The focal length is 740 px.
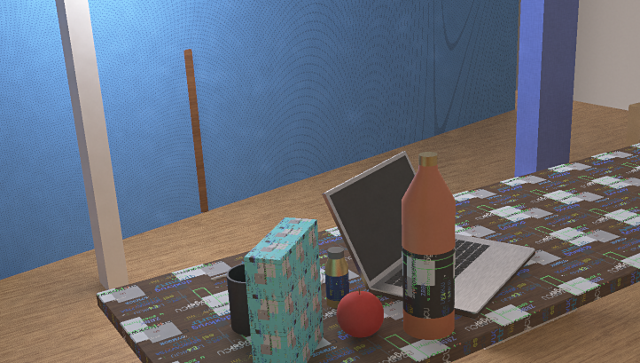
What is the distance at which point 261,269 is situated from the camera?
1.059 meters

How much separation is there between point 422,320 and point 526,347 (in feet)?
4.864

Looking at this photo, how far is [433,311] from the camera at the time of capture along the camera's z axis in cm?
121.2

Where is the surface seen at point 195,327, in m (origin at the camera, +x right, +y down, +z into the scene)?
(-0.222, 0.259, 1.315)

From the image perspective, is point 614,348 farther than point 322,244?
Yes

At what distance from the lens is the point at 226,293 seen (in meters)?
1.438

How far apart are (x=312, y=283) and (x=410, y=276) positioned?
16.4 centimetres

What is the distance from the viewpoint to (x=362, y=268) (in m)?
1.405

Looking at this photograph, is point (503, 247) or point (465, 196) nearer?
point (503, 247)

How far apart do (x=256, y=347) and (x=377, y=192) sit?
0.520 metres

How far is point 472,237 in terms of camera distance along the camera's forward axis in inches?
63.47

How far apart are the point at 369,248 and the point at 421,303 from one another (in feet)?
0.815

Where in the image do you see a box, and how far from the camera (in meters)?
[284, 302], 1.070 meters

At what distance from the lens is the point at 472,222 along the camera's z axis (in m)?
1.731

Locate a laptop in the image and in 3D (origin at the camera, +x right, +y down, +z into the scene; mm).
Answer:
[380,241], at (122, 121, 1473)

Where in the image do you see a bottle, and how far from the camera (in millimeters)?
(428, 253), 1180 millimeters

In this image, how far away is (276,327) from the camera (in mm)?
1081

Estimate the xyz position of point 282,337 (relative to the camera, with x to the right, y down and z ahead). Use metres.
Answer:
(-0.055, 0.230, 1.083)

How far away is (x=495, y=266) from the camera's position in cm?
146.1
